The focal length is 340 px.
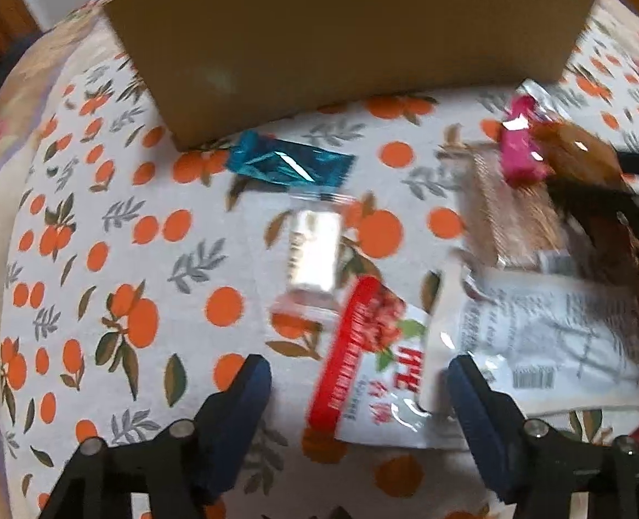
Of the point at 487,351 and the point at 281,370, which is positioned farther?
the point at 281,370

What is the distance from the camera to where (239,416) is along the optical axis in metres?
0.09

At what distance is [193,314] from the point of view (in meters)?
0.17

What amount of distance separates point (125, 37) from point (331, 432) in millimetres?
207

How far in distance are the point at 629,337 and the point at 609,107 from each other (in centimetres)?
21.9

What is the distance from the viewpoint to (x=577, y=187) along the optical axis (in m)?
0.13

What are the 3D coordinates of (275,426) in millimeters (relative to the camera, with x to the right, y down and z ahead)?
(-22, 76, 141)

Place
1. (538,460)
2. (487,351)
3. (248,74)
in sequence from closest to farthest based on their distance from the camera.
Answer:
(538,460) → (487,351) → (248,74)

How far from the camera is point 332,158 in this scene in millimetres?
187

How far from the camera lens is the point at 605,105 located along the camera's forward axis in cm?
19.6

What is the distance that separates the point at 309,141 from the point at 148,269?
0.12 m

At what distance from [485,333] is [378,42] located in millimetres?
167

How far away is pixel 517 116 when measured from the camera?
0.16 meters

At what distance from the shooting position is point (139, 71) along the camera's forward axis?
14.6 cm

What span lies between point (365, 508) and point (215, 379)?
0.09 meters

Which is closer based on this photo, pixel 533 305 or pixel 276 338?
pixel 533 305

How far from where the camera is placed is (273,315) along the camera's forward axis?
0.531ft

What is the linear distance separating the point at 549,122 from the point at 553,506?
18.7 cm

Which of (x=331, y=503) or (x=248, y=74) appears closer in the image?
(x=331, y=503)

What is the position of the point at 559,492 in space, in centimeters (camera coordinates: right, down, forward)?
(4.7, 4.8, 4.3)

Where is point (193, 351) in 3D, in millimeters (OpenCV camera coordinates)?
(-65, 46, 159)

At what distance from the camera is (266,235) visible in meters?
0.18

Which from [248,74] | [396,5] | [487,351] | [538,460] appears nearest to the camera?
[538,460]
